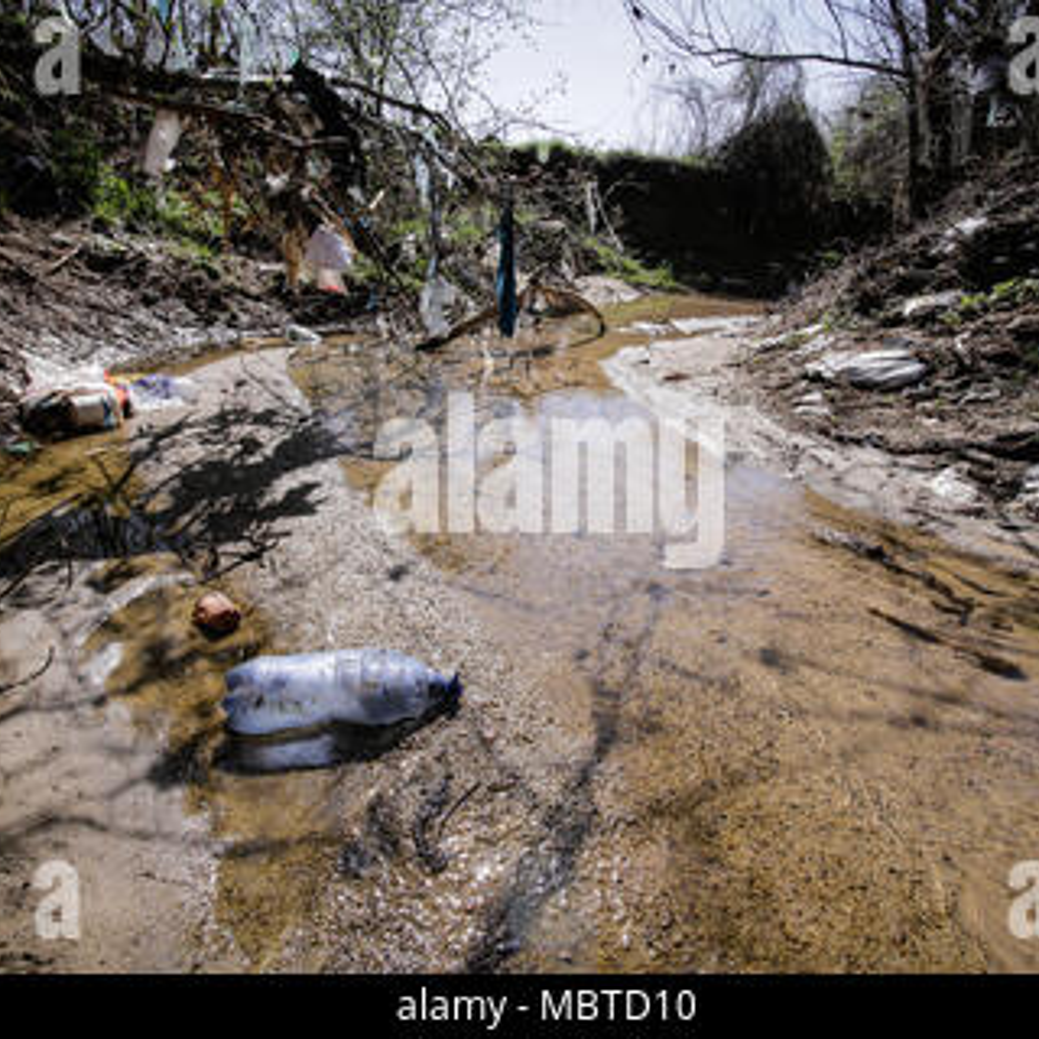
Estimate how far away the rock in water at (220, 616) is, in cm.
207.0
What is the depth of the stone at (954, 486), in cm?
312.1
